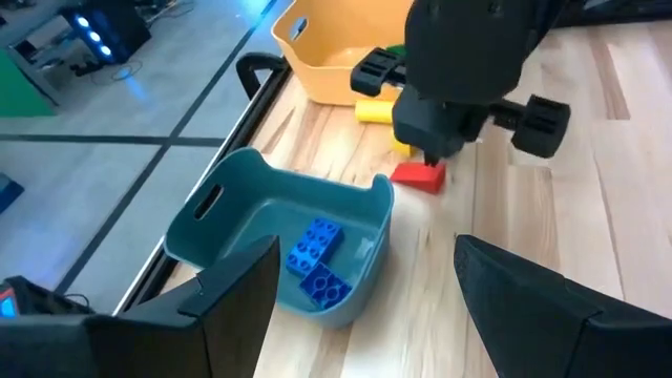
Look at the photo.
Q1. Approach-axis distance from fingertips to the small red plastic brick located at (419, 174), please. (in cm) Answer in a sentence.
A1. The approach-axis offset between the TCP and the small red plastic brick located at (419, 174) is 28.2 cm.

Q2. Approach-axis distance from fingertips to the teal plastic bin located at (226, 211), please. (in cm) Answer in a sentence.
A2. The approach-axis offset between the TCP and the teal plastic bin located at (226, 211) is 26.8 cm.

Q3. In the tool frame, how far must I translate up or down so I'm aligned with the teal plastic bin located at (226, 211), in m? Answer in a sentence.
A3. The up/down offset of the teal plastic bin located at (226, 211) from the tool axis, in the end effector's frame, is 0.102 m down.

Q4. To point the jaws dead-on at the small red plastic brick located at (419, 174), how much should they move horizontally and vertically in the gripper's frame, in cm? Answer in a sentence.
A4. To line the gripper up with the small red plastic brick located at (419, 174) in its own frame, it should move 8.2 cm to the right and 6.1 cm down.

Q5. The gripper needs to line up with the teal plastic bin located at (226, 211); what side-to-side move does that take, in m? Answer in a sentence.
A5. Seen from the wrist camera, the teal plastic bin located at (226, 211) is offset from the fingertips by 0.143 m to the left.

